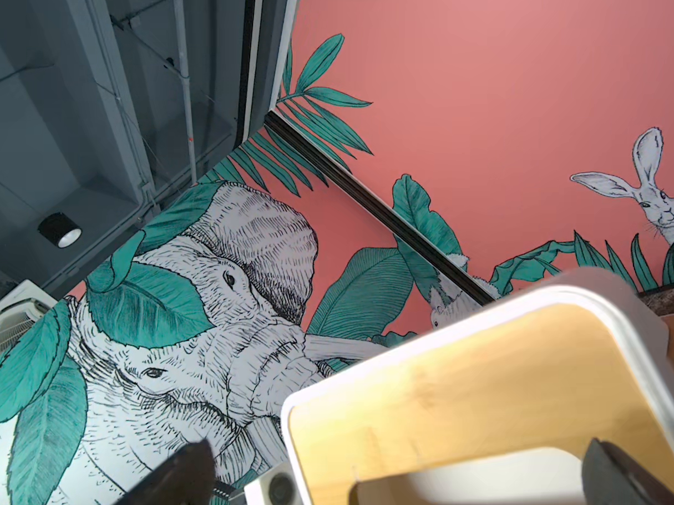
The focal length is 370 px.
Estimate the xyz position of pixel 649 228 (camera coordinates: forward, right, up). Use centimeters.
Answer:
(62.4, 59.2, 4.2)

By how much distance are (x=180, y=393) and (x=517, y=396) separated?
80.9cm

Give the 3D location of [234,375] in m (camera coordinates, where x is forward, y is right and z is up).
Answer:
(0.840, -0.210, -0.242)

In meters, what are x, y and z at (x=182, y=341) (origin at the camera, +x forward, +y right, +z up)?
(0.833, -0.310, -0.172)

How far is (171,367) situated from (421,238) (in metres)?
0.671

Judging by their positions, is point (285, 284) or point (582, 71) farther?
point (285, 284)

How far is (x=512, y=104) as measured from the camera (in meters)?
0.643

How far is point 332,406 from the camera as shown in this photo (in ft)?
0.568

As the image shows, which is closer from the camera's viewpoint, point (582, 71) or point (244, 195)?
point (582, 71)

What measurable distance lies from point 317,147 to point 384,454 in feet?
3.194

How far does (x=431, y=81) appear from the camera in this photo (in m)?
0.721

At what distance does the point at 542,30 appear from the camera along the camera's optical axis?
53.6 cm

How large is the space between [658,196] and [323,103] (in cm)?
74.1

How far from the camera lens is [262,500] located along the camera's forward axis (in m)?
0.254

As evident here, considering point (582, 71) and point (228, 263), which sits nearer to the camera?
point (582, 71)

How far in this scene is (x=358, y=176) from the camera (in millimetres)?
1042

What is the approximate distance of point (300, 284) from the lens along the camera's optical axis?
94.1cm

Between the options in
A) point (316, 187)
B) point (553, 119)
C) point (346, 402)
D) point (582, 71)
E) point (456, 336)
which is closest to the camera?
point (456, 336)

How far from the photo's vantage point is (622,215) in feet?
2.110

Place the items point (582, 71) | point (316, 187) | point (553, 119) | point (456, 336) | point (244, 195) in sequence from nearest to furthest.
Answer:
point (456, 336)
point (582, 71)
point (553, 119)
point (244, 195)
point (316, 187)

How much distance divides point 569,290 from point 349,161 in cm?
95.5

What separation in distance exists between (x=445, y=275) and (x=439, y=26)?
0.635m

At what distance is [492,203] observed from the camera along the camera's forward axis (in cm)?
82.2
